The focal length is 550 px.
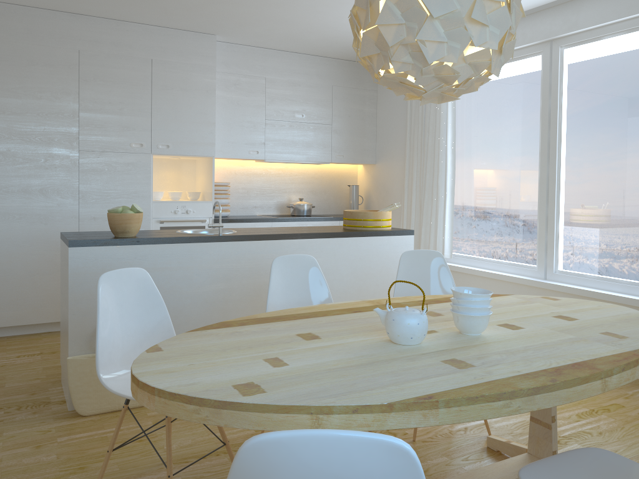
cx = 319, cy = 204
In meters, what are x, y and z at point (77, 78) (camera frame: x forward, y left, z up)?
(4.67, 2.05, 1.07)

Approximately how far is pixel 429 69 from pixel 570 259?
2.99m

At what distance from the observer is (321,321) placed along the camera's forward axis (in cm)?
218

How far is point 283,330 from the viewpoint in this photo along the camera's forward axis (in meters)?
2.04

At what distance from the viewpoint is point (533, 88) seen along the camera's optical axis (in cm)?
460

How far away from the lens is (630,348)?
1.87 metres

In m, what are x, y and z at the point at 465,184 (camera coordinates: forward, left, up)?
(5.28, -1.40, 0.19)

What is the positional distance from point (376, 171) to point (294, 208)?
1073 mm

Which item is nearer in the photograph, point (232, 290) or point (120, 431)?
point (120, 431)

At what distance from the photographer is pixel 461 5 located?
1.81 m

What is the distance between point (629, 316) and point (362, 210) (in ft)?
7.84

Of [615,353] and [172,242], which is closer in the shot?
[615,353]

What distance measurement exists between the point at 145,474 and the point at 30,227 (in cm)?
286

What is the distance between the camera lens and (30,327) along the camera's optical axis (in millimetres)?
4642

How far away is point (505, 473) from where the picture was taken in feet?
7.43

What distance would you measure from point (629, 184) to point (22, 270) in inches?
185

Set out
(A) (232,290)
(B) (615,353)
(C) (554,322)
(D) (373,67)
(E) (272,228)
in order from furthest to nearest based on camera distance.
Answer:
(E) (272,228), (A) (232,290), (C) (554,322), (D) (373,67), (B) (615,353)

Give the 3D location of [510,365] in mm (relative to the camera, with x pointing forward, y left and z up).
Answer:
(1660, -573, -485)

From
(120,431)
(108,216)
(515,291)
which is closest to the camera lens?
(120,431)

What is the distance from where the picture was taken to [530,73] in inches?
182

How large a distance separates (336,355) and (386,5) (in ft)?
3.86

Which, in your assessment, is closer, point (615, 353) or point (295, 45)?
point (615, 353)

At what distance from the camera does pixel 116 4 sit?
4400mm
